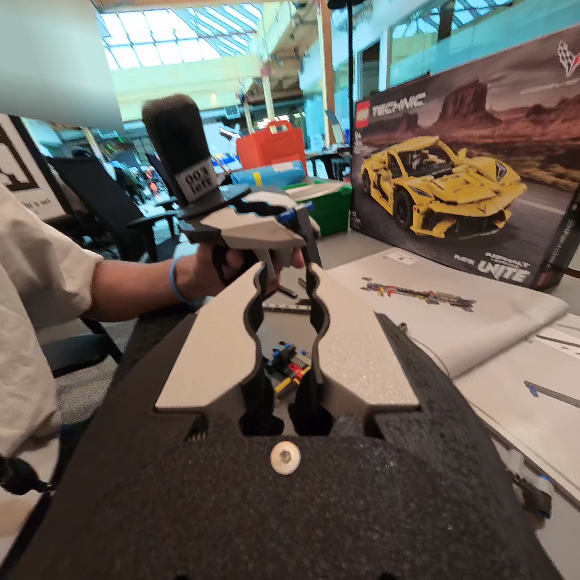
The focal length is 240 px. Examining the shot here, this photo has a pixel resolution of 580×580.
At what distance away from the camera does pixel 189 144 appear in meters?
0.215

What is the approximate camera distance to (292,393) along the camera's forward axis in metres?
0.245

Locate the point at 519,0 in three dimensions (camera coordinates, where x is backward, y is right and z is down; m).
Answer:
(-2.896, 2.727, -3.450)

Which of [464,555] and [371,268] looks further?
[371,268]

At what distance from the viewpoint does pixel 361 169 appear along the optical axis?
52.2 cm

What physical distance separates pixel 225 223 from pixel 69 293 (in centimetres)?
32.5

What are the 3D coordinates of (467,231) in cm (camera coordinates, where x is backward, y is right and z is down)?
(-35.2, 25.8, -8.4)

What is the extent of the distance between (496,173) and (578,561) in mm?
352

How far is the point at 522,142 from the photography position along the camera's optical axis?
10.72 inches

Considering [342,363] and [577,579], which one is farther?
[577,579]

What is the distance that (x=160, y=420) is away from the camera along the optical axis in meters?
0.060

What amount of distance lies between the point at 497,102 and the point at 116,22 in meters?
6.781

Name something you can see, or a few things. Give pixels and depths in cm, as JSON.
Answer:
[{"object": "yellow car", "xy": [455, 188], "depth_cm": 35.2}, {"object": "beam", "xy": [309, 241], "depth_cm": 14.9}, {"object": "green bin", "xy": [326, 201], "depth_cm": 55.4}, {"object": "open instruction booklet", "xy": [439, 301], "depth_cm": 31.7}]

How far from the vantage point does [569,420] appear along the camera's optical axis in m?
0.184

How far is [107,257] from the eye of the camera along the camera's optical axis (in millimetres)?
2937

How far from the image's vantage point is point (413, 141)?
394 mm

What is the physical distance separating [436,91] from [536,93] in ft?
0.417

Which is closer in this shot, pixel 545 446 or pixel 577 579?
pixel 577 579
